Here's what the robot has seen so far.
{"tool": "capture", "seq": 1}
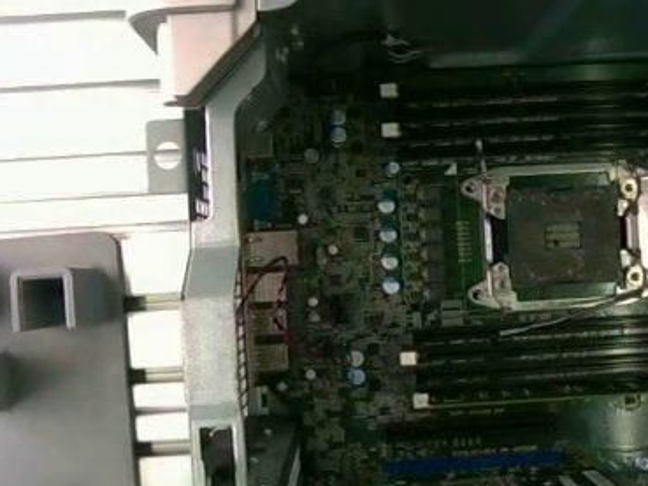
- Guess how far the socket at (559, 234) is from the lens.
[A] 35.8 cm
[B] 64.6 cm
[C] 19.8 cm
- A
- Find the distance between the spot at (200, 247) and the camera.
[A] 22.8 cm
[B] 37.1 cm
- A
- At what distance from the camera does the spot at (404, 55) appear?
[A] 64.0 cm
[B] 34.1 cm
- B
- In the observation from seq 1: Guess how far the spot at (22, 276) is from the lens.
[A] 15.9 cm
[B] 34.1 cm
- B
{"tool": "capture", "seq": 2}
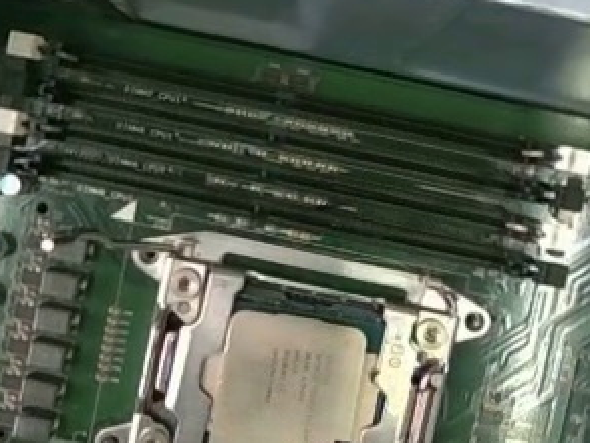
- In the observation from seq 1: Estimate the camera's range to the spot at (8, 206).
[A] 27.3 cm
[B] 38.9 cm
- B
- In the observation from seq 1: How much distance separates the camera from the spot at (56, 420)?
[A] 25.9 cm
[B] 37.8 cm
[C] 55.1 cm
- B
